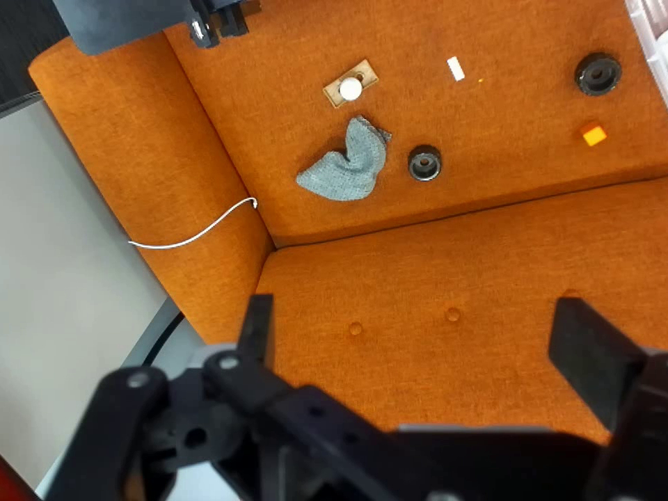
depth gap the couch near (488, 272) vs the spot at (99, 401) (cm):
78
depth reading for the armrest near (154, 153) (cm):
90
the spot at (291, 277) depth from viewpoint (cm):
104
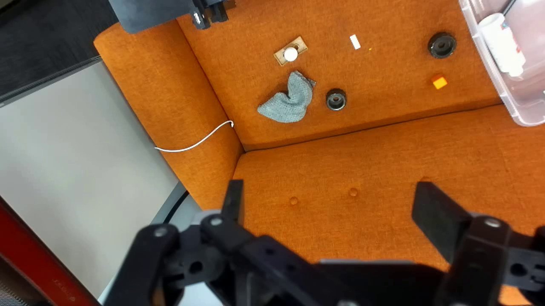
depth gap the spot at (229, 99) vs the box near (526, 108) (cm):
26
depth reading for the spot at (476, 91) (cm):
87
the white bottle near (502, 44) depth from viewpoint (cm):
75
